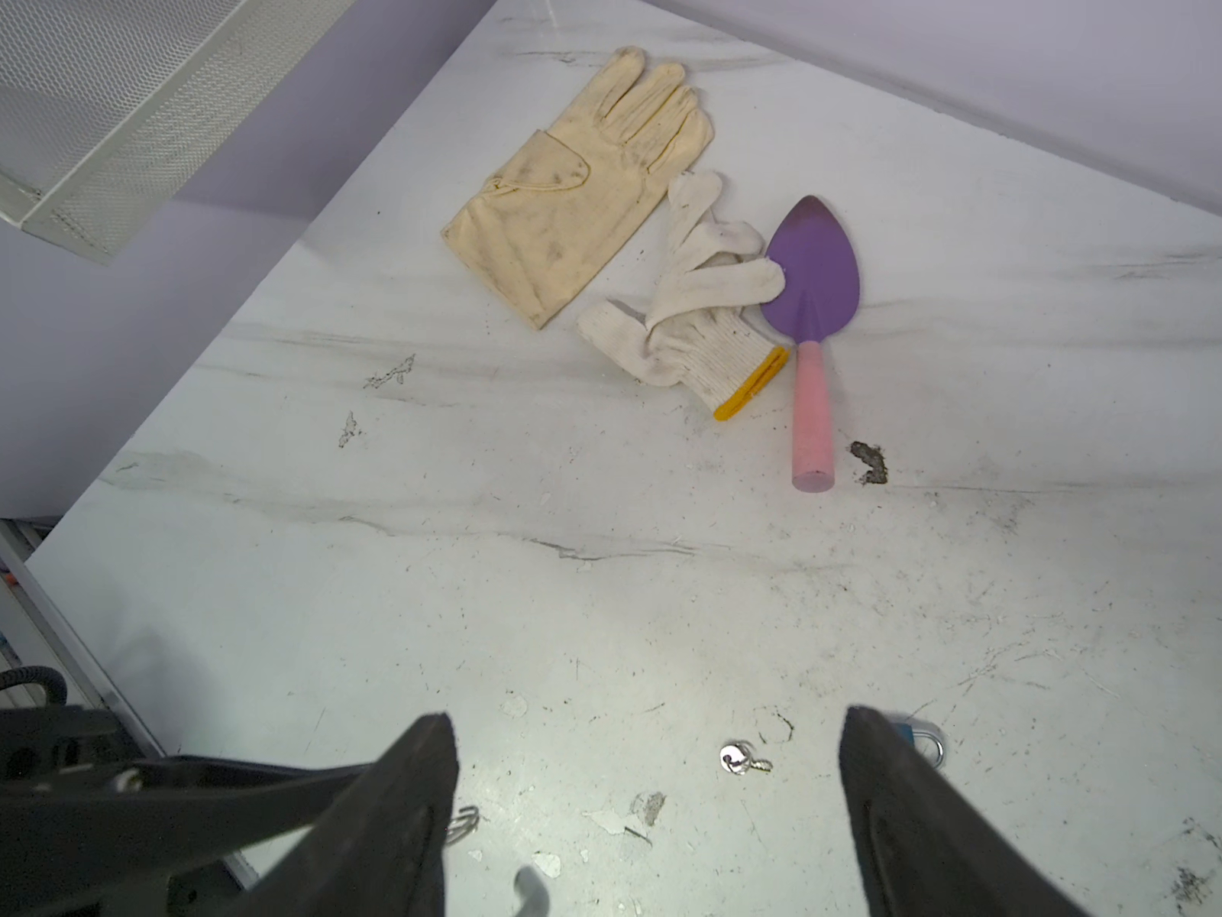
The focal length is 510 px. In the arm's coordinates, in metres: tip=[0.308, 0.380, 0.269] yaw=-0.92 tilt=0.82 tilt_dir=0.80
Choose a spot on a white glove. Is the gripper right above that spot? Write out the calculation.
White glove: pixel (695, 345)
Spot straight below the gripper: (702, 667)
Error right in the image ~ 0.005 m
Error up in the image ~ 0.208 m
Image right, in the arm's axes = (cos(yaw), sin(yaw)) = (cos(-0.92), sin(-0.92)) = (0.606, -0.796)
Image up, in the arm's axes = (-sin(yaw), cos(yaw)) = (0.796, 0.606)
Move = error right * image right + error up * image up = 0.005 * (0.606, -0.796) + 0.208 * (0.796, 0.606) = (0.169, 0.122) m
Goal = tip + move = (0.308, 0.380) + (0.169, 0.122) = (0.477, 0.502) m
Distance to move = sqrt(0.169**2 + 0.122**2) = 0.208 m
Lined up (within 0.02 m)? 0.208 >= 0.02, so no
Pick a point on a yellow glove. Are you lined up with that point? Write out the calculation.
Yellow glove: pixel (557, 212)
Spot straight below the gripper: (702, 667)
Error right in the image ~ -0.107 m
Error up in the image ~ 0.338 m
Image right, in the arm's axes = (cos(yaw), sin(yaw)) = (cos(-0.92), sin(-0.92)) = (0.606, -0.796)
Image up, in the arm's axes = (-sin(yaw), cos(yaw)) = (0.796, 0.606)
Move = error right * image right + error up * image up = -0.107 * (0.606, -0.796) + 0.338 * (0.796, 0.606) = (0.204, 0.290) m
Goal = tip + move = (0.308, 0.380) + (0.204, 0.290) = (0.512, 0.670) m
Distance to move = sqrt(0.204**2 + 0.290**2) = 0.355 m
Lined up (within 0.02 m)? 0.355 >= 0.02, so no
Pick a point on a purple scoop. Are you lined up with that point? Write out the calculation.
Purple scoop: pixel (813, 310)
Spot straight below the gripper: (702, 667)
Error right in the image ~ 0.092 m
Error up in the image ~ 0.228 m
Image right, in the arm's axes = (cos(yaw), sin(yaw)) = (cos(-0.92), sin(-0.92)) = (0.606, -0.796)
Image up, in the arm's axes = (-sin(yaw), cos(yaw)) = (0.796, 0.606)
Move = error right * image right + error up * image up = 0.092 * (0.606, -0.796) + 0.228 * (0.796, 0.606) = (0.237, 0.065) m
Goal = tip + move = (0.308, 0.380) + (0.237, 0.065) = (0.545, 0.445) m
Distance to move = sqrt(0.237**2 + 0.065**2) = 0.246 m
Lined up (within 0.02 m)? 0.246 >= 0.02, so no
